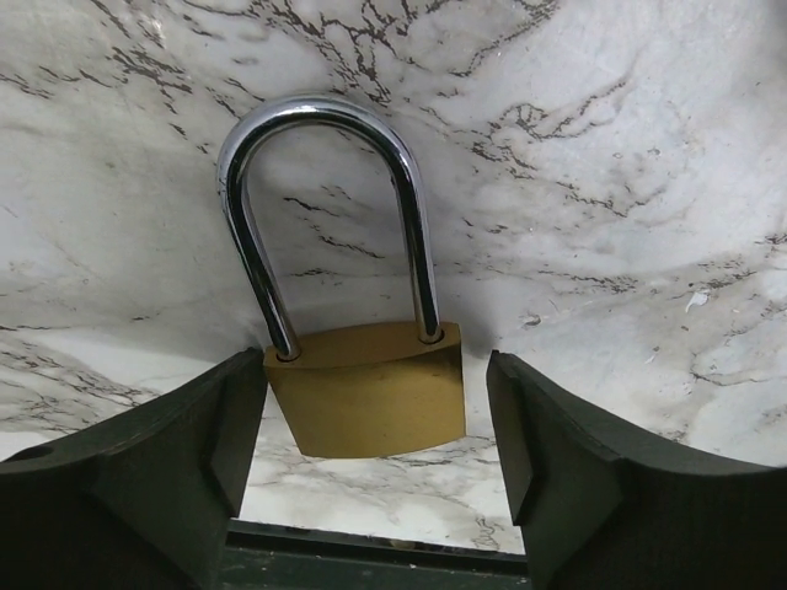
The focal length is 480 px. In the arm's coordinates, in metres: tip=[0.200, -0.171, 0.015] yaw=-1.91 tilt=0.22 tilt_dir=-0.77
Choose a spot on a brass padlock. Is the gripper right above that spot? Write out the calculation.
Brass padlock: at (373, 390)
Going straight down, the gripper lands at: (375, 362)
Error right in the picture ≈ -0.002 m
Error up in the picture ≈ 0.002 m
Picture right, in the arm's axes = (cos(yaw), sin(yaw)) = (cos(-1.91), sin(-1.91)) = (-0.333, -0.943)
Picture up, in the arm's axes = (-sin(yaw), cos(yaw)) = (0.943, -0.333)
Move = error right × picture right + error up × picture up = -0.002 × (-0.333, -0.943) + 0.002 × (0.943, -0.333) = (0.003, 0.001) m
Target = tip + move = (0.200, -0.171) + (0.003, 0.001) = (0.203, -0.170) m
Length of the move = √(0.003² + 0.001²) = 0.003 m
Lined up (within 0.02 m)? 0.003 < 0.02, so yes
